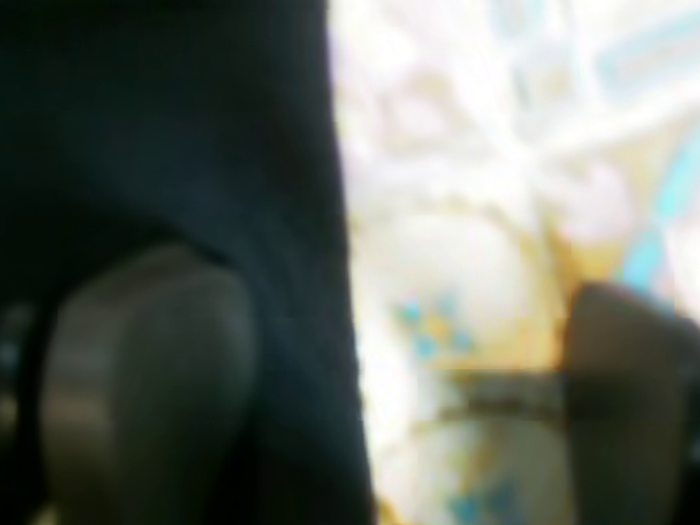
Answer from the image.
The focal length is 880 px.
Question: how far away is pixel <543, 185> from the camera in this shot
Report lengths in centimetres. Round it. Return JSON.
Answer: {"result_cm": 12}

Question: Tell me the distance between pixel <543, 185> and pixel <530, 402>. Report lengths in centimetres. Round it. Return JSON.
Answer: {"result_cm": 3}

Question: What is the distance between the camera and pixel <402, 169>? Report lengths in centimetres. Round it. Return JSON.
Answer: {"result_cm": 12}

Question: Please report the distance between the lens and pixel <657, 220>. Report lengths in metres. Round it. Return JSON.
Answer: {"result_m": 0.12}

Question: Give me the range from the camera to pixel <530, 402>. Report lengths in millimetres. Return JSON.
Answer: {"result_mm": 115}

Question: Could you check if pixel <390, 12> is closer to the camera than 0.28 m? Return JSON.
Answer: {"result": true}

